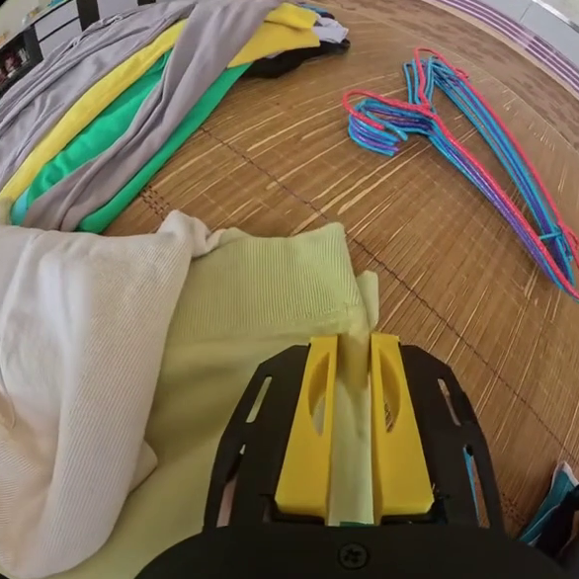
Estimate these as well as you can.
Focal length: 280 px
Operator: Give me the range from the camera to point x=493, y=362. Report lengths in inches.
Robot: 8.2 in
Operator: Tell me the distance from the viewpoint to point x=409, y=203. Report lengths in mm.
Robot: 275 mm
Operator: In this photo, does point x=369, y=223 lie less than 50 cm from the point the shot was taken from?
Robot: Yes
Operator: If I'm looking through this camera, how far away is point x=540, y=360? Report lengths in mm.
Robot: 209 mm
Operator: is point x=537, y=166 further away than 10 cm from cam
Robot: Yes
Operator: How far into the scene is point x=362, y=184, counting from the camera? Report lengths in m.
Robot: 0.280 m
